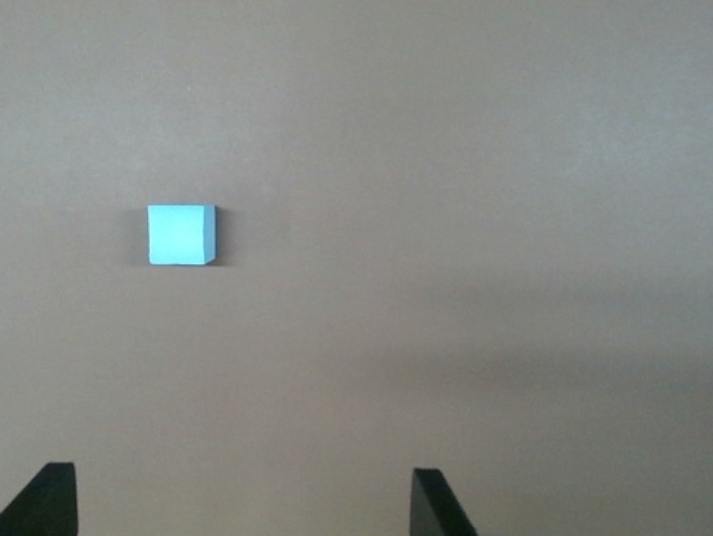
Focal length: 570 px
In the image, to point at the blue block, up or down for the end effector?
(a) down
(b) up
b
Tell me the sideways distance I'd have to cover to line up with the blue block.
(a) left: 0.090 meters
(b) right: 0.090 meters
a
How far in the gripper's pointing direction does the blue block lie beyond the fingertips?
(a) 0.202 meters
(b) 0.426 meters
(c) 0.901 meters
(d) 0.095 meters
b
